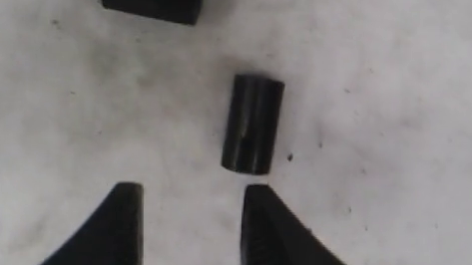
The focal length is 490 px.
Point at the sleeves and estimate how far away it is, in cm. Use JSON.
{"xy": [252, 124], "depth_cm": 17.0}
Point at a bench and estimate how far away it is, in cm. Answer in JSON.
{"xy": [387, 19], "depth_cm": 17.9}
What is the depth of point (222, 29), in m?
0.180
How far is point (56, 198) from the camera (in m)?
0.186
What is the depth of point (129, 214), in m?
0.097
